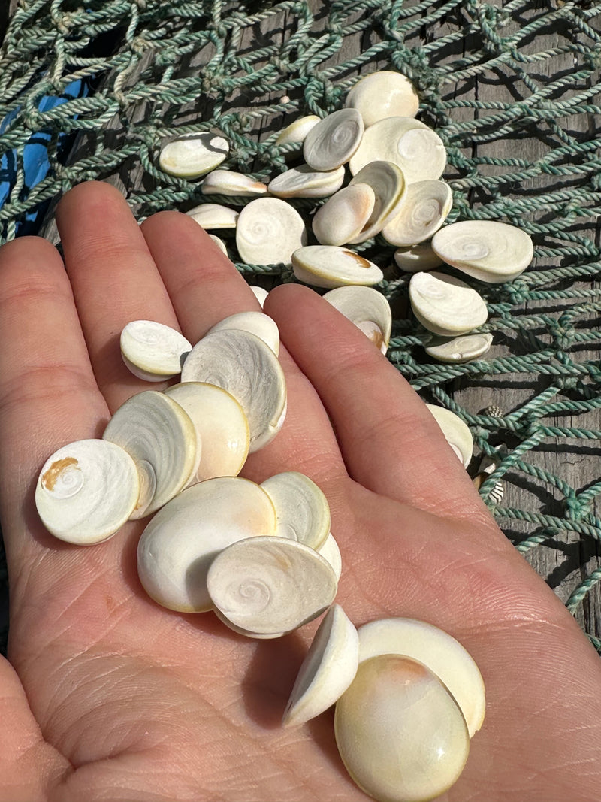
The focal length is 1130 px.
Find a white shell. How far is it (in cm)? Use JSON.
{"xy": [199, 539], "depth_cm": 17.1}
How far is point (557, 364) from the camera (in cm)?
22.0
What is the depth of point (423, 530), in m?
0.18
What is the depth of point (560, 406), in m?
0.22
